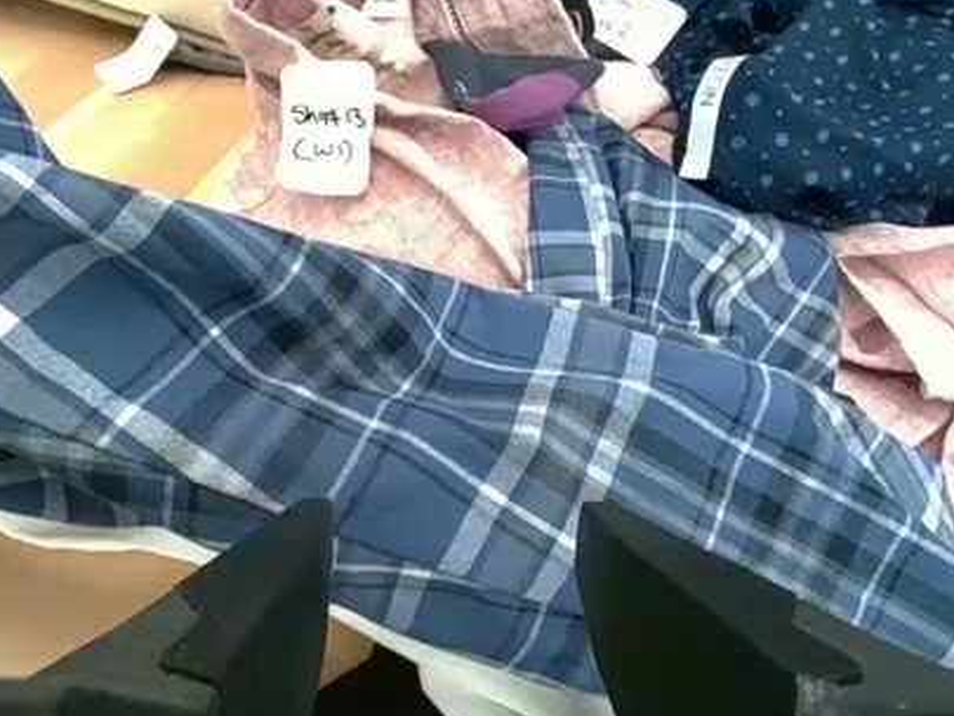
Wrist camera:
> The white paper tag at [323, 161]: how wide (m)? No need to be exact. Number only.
0.03
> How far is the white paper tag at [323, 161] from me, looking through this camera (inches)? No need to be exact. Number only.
11
